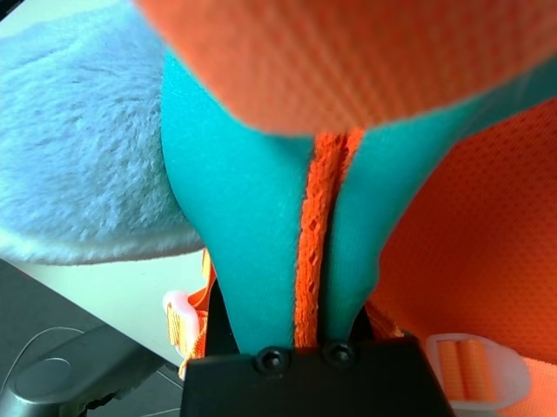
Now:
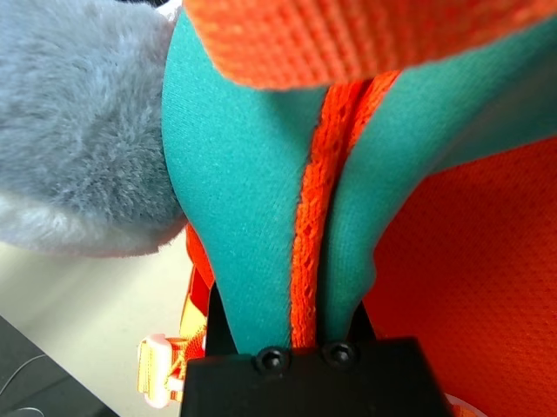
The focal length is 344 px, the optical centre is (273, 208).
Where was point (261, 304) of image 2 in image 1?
moved
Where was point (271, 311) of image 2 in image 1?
moved
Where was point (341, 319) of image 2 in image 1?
on the gripper
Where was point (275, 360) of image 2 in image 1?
on the gripper
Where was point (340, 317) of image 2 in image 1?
on the gripper
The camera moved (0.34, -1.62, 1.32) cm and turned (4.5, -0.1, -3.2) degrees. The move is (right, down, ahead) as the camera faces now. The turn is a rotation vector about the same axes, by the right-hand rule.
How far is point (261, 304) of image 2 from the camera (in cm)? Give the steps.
Match in image 1: it moved, so can't triangulate
Estimated depth ≈ 6.9 cm
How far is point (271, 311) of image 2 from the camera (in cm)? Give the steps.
Match in image 1: it moved, so can't triangulate
Estimated depth ≈ 6.8 cm
